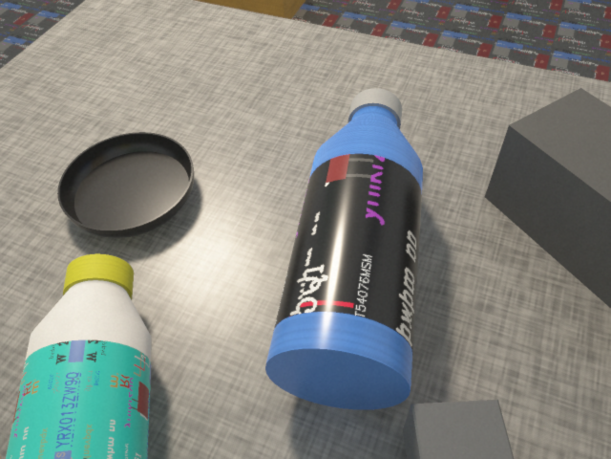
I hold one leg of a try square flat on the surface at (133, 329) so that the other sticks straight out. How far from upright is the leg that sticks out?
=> 60 degrees.
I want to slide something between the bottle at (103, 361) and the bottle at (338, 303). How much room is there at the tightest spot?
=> 49 mm.
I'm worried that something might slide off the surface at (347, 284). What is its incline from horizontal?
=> 0 degrees.
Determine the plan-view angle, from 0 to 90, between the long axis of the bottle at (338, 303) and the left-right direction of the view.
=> 80 degrees.
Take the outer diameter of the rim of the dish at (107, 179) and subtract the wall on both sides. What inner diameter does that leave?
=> 74 mm.
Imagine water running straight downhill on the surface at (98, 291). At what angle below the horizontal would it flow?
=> 34 degrees.
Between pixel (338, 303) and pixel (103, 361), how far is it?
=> 92 mm.
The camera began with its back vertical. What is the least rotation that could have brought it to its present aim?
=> 52 degrees.
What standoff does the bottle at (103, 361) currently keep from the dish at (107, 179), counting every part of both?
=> 33 mm.
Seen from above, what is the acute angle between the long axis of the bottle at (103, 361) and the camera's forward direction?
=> 5 degrees.
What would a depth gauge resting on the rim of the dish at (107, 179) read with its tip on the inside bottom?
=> 11 mm.
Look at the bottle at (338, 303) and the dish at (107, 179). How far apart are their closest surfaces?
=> 70 mm.
